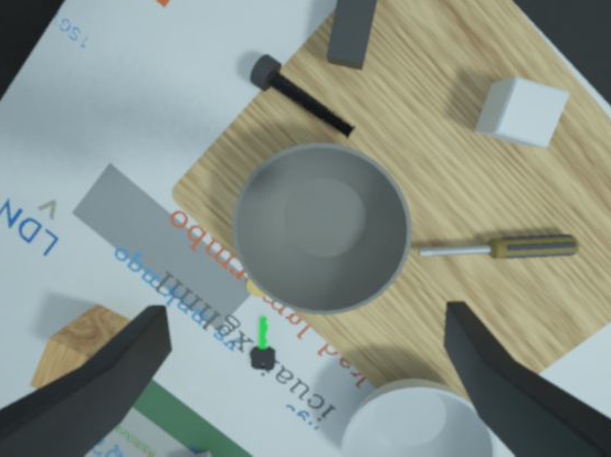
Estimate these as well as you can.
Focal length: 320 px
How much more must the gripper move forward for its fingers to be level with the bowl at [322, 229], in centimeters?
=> 13.6 centimeters
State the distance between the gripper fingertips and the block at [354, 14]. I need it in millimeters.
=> 181 millimeters
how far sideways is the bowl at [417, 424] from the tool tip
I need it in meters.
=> right 0.083 meters
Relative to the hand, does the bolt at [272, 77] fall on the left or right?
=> left
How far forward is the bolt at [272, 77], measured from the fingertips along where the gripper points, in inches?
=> 5.0 inches
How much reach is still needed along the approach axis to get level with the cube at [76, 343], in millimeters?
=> 106 millimeters
